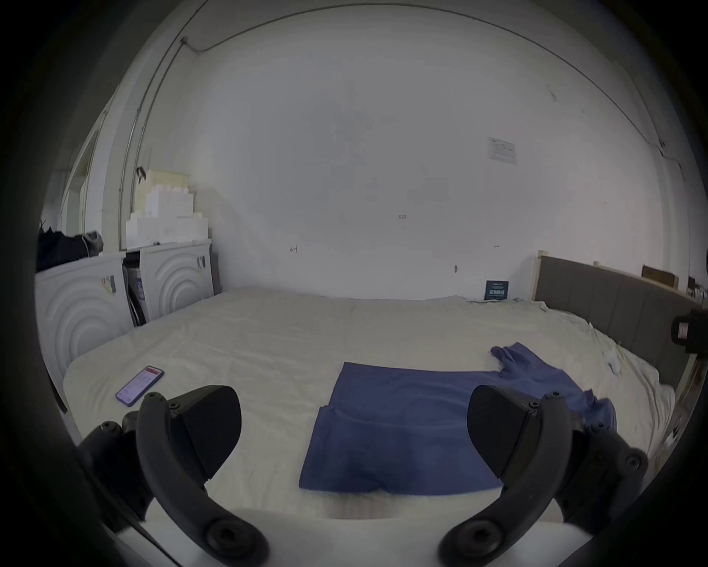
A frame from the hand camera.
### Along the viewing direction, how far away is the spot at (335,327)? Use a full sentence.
Looking through the camera, the spot at (335,327) is about 750 mm away.

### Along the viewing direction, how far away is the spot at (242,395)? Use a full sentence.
Looking through the camera, the spot at (242,395) is about 378 mm away.

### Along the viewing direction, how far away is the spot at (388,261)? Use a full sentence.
Looking through the camera, the spot at (388,261) is about 1174 mm away.

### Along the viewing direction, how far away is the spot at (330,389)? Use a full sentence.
Looking through the camera, the spot at (330,389) is about 429 mm away.

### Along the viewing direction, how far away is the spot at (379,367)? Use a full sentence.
Looking through the camera, the spot at (379,367) is about 505 mm away.

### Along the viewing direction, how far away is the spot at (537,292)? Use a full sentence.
Looking through the camera, the spot at (537,292) is about 981 mm away.

